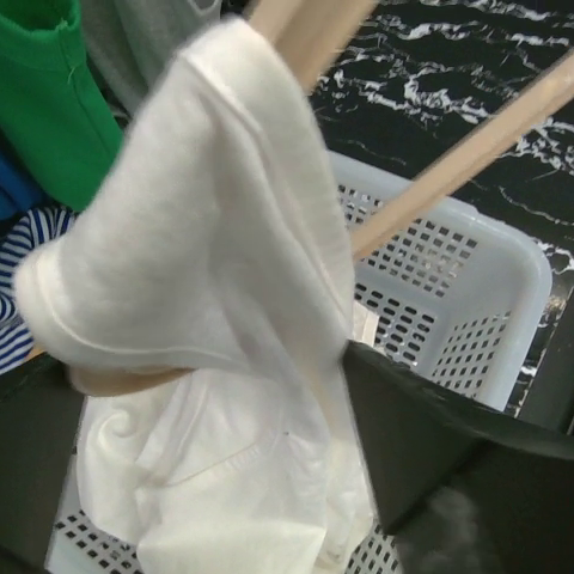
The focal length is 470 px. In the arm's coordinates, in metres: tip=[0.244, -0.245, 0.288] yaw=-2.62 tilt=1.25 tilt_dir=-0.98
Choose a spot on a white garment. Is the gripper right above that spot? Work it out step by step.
White garment: pixel (261, 466)
Spot straight below the gripper: (220, 351)
Error right in the picture ≈ -0.007 m (measured parallel to the ground, though from here the point appears right of the landing spot)
Error up in the picture ≈ -0.032 m
Picture right, in the arm's axes = (cos(yaw), sin(yaw)) = (cos(-2.62), sin(-2.62)) = (-0.867, -0.498)
Picture up, in the arm's axes = (-sin(yaw), cos(yaw)) = (0.498, -0.867)
Move = error right × picture right + error up × picture up = -0.007 × (-0.867, -0.498) + (-0.032) × (0.498, -0.867) = (-0.010, 0.031) m
Goal = tip + move = (0.244, -0.245) + (-0.010, 0.031) = (0.234, -0.214) m
Length of the move = √((-0.010)² + 0.031²) = 0.033 m
Lined up (within 0.02 m)? 0.033 ≥ 0.02, so no
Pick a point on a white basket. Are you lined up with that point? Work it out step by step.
White basket: pixel (457, 287)
Spot straight below the gripper: (220, 351)
Error right in the picture ≈ 0.145 m
Error up in the picture ≈ 0.104 m
Picture right, in the arm's axes = (cos(yaw), sin(yaw)) = (cos(-2.62), sin(-2.62)) = (-0.867, -0.498)
Picture up, in the arm's axes = (-sin(yaw), cos(yaw)) = (0.498, -0.867)
Move = error right × picture right + error up × picture up = 0.145 × (-0.867, -0.498) + 0.104 × (0.498, -0.867) = (-0.074, -0.162) m
Goal = tip + move = (0.244, -0.245) + (-0.074, -0.162) = (0.170, -0.407) m
Length of the move = √((-0.074)² + (-0.162)²) = 0.178 m
Lined up (within 0.02 m)? 0.178 ≥ 0.02, so no
